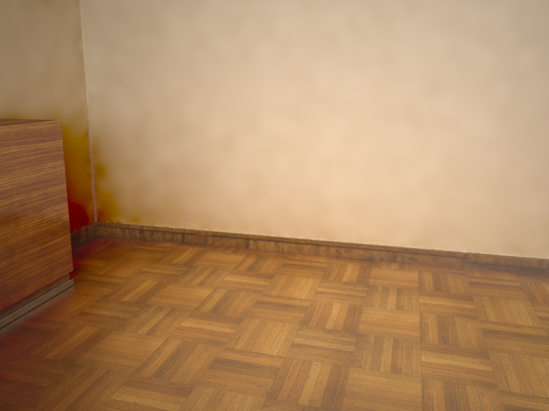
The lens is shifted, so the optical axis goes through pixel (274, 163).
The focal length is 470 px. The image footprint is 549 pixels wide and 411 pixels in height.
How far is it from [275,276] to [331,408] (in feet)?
3.63

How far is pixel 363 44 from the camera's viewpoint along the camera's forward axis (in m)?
2.71

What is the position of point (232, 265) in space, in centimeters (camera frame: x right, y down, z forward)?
(-25, 61, 284)

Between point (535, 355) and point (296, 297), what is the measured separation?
1.06 m

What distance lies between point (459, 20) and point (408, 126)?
625 millimetres

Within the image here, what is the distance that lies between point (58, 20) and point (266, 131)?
4.88 feet

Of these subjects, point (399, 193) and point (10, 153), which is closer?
point (10, 153)

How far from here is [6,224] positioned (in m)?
2.11

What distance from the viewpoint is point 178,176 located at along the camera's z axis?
318 cm

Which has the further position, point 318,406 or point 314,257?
point 314,257

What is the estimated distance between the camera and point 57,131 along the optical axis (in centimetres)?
239

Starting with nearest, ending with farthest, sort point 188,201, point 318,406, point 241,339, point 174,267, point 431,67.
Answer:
1. point 318,406
2. point 241,339
3. point 431,67
4. point 174,267
5. point 188,201

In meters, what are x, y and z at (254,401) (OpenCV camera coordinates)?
(-0.07, 0.82, 1.62)

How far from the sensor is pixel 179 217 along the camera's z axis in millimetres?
3225

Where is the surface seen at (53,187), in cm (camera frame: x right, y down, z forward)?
(-111, 12, 238)

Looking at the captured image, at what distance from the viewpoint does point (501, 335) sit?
6.65ft

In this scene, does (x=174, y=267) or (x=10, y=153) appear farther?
(x=174, y=267)

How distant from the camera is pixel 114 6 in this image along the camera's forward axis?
3104 millimetres

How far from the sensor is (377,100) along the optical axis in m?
2.74

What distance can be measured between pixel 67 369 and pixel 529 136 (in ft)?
8.11

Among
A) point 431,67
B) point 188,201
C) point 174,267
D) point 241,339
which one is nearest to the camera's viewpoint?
point 241,339

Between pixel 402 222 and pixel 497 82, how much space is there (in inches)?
37.2

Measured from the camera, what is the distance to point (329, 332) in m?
2.06
